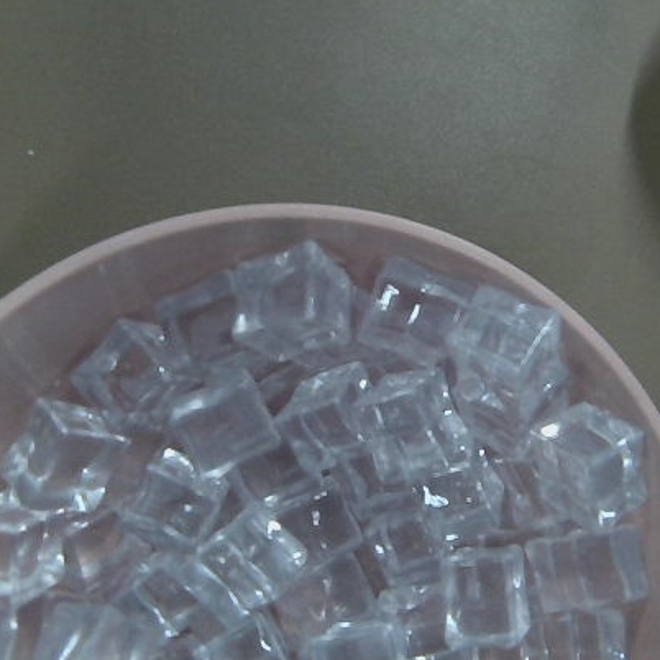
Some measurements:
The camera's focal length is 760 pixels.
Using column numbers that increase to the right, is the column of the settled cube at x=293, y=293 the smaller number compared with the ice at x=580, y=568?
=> yes
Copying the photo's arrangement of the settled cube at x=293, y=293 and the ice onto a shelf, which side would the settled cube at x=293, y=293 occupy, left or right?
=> left
